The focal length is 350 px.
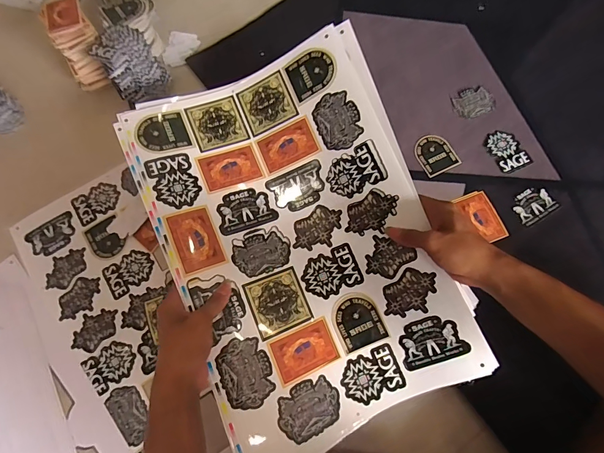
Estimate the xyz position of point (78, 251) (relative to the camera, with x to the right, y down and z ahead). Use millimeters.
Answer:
(-357, 40, 553)

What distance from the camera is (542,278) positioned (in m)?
0.339

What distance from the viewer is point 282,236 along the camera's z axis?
0.473 m

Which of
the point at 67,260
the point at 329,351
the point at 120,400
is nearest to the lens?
the point at 329,351

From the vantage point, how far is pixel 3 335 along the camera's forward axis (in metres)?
0.520

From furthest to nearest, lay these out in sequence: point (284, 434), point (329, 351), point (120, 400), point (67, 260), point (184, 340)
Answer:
1. point (67, 260)
2. point (120, 400)
3. point (329, 351)
4. point (284, 434)
5. point (184, 340)

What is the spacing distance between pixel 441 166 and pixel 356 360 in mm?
336

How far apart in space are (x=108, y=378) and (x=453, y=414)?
47.9 centimetres

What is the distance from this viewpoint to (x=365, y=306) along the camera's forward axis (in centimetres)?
45.4

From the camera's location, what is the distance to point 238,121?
0.499 metres

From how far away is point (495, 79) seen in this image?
1.990ft

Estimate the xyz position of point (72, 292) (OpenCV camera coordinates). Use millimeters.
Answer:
(-353, 102, 534)

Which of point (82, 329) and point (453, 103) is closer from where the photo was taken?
point (82, 329)

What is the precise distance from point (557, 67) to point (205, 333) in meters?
0.676

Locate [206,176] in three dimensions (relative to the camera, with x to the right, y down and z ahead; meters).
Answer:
(-0.129, -0.067, 0.468)

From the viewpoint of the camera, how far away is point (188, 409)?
33.7cm

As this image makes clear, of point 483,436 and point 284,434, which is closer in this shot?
point 284,434

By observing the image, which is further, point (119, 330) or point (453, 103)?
point (453, 103)

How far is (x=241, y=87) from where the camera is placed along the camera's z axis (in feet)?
1.655

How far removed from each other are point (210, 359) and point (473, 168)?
0.482 meters

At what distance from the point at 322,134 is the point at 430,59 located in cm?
29.1

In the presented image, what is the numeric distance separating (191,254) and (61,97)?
48.0 cm

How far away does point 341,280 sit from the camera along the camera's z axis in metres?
0.462
